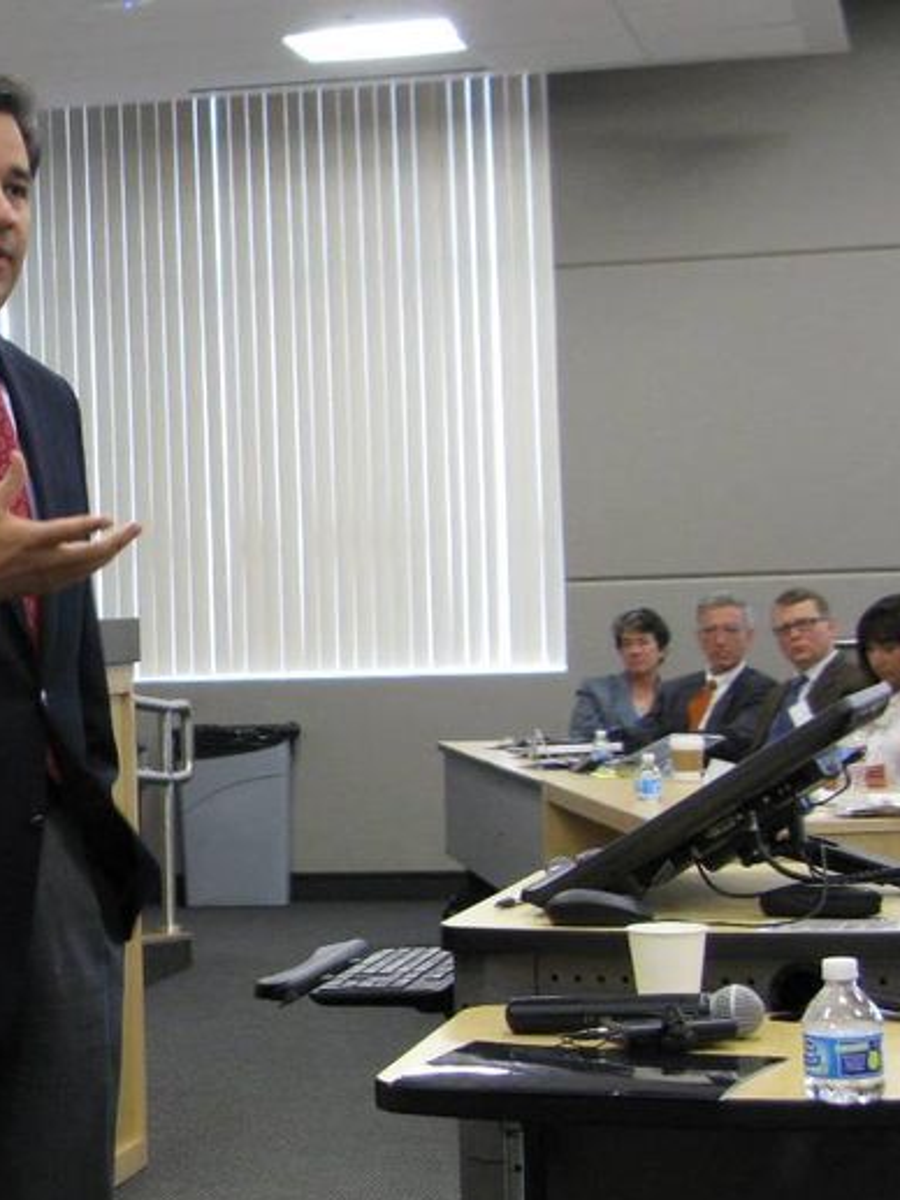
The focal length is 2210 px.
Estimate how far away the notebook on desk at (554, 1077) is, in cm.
174.3
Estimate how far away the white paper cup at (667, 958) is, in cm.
201.0
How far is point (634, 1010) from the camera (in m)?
1.911
